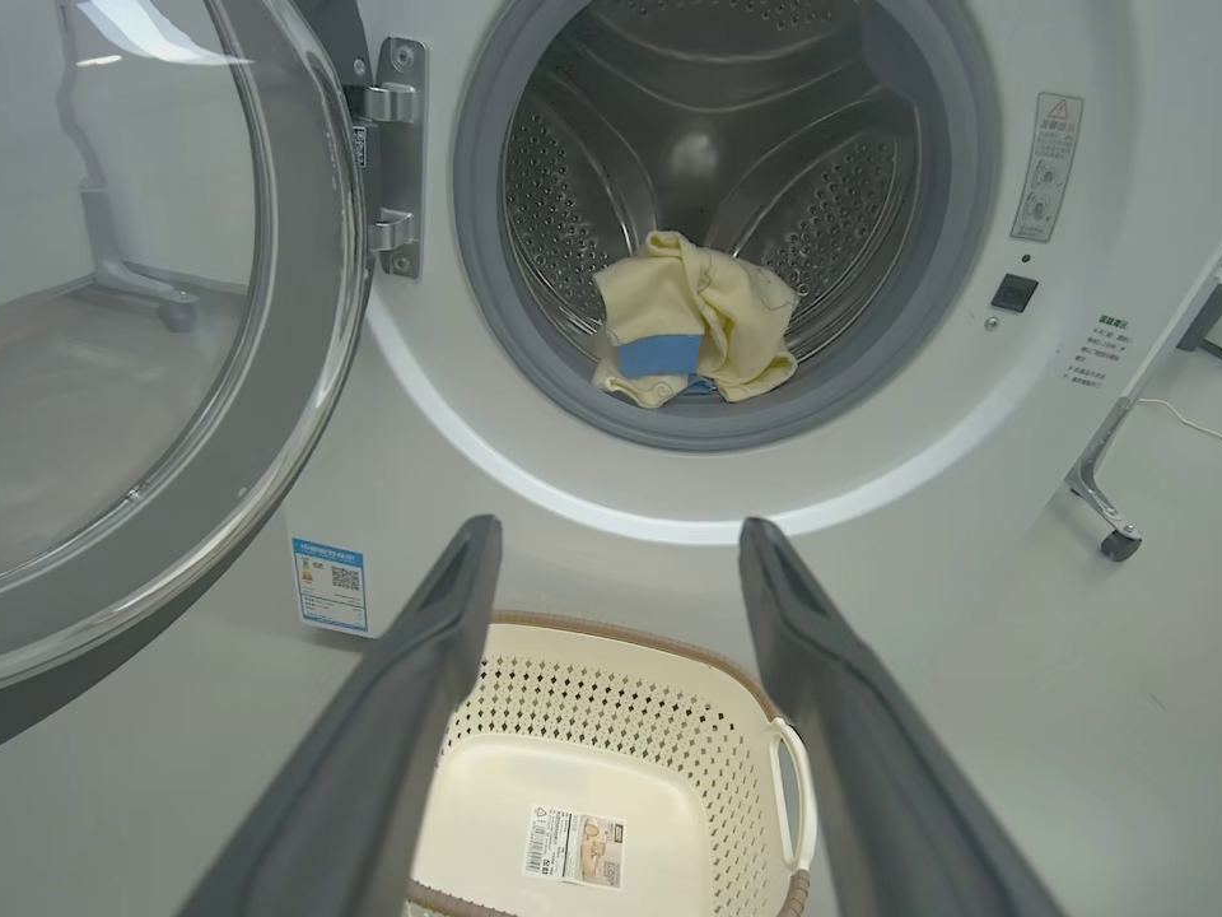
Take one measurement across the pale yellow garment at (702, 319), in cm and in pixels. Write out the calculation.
Actual size: about 14.4 cm
Edges: (606, 318), (786, 321)
Size in pixels = sqrt((786 - 606)^2 + (321 - 318)^2) = 180 px
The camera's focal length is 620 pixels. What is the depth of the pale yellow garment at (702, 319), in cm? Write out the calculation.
Distance from the camera = focal length * actual size / size in pixels = 620 * 14.4 / 180 = 49.6 cm
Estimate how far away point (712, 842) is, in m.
0.528
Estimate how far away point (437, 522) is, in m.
0.522
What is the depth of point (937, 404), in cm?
44.1
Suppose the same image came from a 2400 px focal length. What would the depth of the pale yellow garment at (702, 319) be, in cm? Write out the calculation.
Distance from the camera = focal length * actual size / size in pixels = 2400 * 14.4 / 180 = 192.0 cm
